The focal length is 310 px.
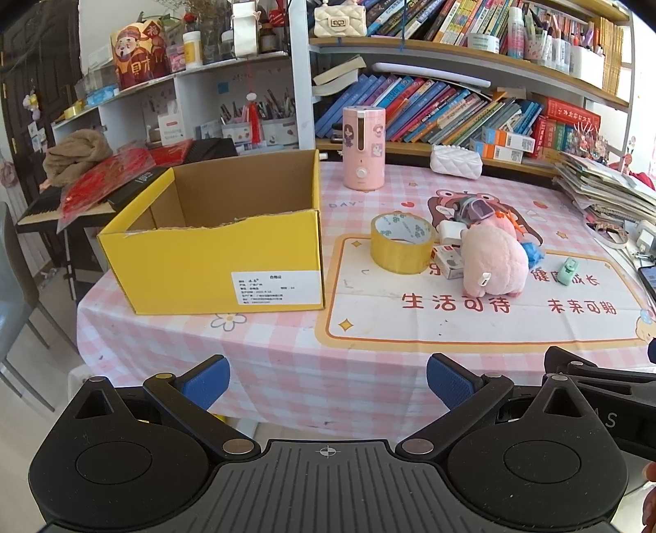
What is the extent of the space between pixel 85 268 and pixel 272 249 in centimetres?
212.7

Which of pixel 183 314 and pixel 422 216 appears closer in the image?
pixel 183 314

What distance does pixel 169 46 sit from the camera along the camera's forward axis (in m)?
0.637

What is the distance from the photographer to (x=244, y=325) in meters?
0.311

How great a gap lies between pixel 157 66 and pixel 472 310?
1.073m

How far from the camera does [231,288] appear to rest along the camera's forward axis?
30.0cm

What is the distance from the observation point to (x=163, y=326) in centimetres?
31.0

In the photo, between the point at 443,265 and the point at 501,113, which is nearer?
the point at 443,265

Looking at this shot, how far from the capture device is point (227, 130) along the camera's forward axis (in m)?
0.879

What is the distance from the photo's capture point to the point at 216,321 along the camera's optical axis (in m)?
0.315

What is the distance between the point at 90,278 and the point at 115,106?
4.052 feet

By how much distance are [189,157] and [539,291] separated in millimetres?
812

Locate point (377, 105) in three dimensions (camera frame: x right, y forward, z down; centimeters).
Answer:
(12.4, 69.6, -46.3)

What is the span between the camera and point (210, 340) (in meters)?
0.300

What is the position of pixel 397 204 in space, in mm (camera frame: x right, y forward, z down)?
(120, 526, -139)

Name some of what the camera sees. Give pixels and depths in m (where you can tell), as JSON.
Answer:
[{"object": "tape roll", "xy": [401, 242]}, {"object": "yellow box", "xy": [213, 254], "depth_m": 0.274}]

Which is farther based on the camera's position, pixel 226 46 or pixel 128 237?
pixel 226 46

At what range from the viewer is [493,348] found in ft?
0.894
